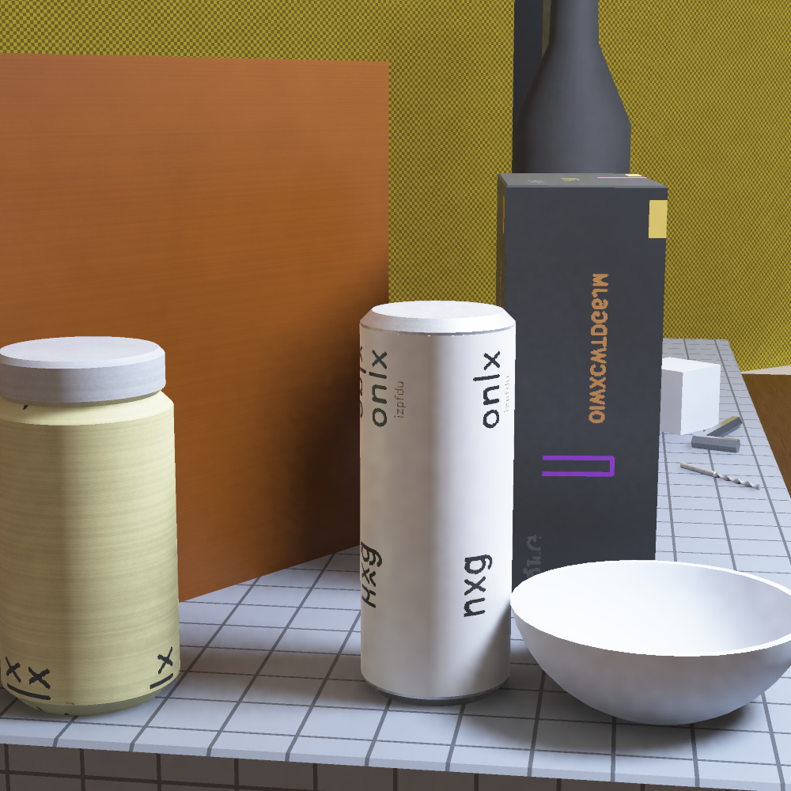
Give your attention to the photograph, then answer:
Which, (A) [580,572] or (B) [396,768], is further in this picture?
(A) [580,572]

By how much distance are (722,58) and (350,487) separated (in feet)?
14.499

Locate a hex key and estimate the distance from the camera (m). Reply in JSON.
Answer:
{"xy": [717, 438], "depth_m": 0.922}

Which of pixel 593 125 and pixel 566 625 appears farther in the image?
pixel 593 125

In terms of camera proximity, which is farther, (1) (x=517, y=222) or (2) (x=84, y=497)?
(1) (x=517, y=222)

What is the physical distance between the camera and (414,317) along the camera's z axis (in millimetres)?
516

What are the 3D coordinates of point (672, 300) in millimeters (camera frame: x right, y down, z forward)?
(868, -298, 4925)

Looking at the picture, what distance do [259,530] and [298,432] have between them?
0.153 ft

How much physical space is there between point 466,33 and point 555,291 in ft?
12.613

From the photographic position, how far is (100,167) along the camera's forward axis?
1.934ft

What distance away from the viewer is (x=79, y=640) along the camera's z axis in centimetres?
52.0

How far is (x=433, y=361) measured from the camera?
512 mm

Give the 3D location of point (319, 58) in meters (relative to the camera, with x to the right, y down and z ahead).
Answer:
(-0.197, -0.880, 4.101)

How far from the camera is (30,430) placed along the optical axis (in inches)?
20.00

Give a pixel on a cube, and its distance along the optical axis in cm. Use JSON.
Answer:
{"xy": [689, 395], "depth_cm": 96.6}

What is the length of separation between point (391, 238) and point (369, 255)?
3.621m

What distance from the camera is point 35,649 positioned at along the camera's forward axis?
0.523 metres

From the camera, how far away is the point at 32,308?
574 millimetres

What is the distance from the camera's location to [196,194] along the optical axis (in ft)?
2.059
